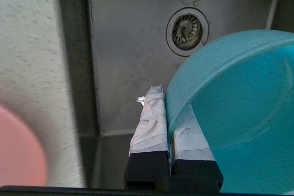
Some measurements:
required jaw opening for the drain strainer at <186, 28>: 3.5 inches
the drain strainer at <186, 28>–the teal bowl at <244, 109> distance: 13.3 inches
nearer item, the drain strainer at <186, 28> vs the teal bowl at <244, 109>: the teal bowl
